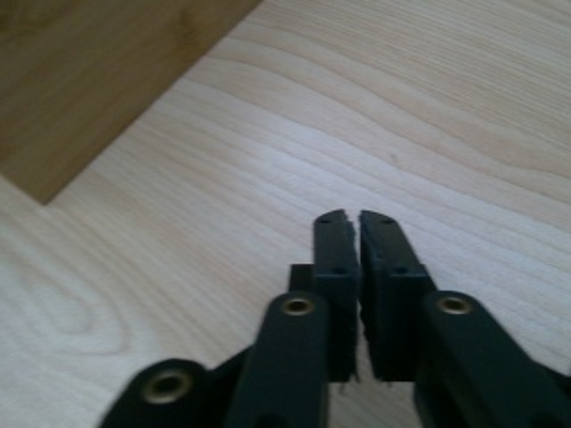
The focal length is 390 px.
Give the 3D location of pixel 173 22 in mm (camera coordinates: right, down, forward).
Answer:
(-42, -74, 152)

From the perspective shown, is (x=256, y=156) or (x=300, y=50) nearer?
(x=256, y=156)

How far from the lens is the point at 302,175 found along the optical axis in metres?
0.142

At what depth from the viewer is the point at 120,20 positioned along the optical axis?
0.440 feet

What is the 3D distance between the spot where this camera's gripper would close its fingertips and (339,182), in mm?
34

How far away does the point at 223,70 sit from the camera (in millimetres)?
169

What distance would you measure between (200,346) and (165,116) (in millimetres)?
92

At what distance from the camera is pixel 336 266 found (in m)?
0.076

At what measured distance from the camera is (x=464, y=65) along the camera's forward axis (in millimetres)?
162

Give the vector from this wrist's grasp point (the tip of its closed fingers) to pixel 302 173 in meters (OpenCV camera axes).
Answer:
(-0.013, -0.021, 0.032)

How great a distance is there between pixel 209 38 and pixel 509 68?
13.1cm

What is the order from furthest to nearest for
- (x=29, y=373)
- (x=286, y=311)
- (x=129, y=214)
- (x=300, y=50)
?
(x=300, y=50)
(x=129, y=214)
(x=29, y=373)
(x=286, y=311)

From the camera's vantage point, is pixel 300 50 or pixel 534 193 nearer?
pixel 534 193

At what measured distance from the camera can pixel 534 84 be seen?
0.506 feet

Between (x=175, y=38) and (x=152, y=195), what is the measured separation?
64mm

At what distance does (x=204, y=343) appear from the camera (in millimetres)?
118

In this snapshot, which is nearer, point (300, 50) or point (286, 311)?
point (286, 311)

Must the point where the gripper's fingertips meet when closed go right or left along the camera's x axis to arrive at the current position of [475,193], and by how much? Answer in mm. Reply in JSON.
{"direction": "right", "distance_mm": 49}

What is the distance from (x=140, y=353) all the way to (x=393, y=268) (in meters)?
0.083

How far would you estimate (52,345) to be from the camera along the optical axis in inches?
4.78

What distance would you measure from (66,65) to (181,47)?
48 mm

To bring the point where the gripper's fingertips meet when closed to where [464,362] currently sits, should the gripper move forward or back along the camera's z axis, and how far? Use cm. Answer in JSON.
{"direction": "back", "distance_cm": 5.9}

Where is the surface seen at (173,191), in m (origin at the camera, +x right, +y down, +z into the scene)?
(-0.040, -0.008, 0.143)

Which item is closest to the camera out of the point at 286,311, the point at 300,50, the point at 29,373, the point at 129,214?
the point at 286,311

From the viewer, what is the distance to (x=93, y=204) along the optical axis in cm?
14.4

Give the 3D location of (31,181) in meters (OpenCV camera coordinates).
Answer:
(-0.084, -0.011, 0.135)

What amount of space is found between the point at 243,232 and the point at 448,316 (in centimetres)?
8.3
